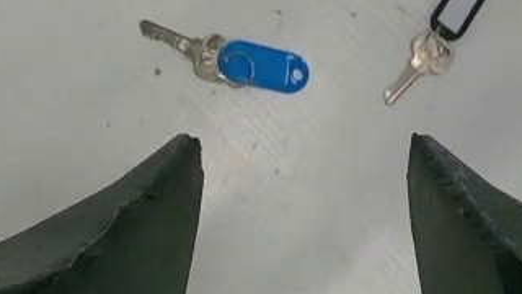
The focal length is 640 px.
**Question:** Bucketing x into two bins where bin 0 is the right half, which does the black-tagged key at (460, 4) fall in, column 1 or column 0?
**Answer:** column 0

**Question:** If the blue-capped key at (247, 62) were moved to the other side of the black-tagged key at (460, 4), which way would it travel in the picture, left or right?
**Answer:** right

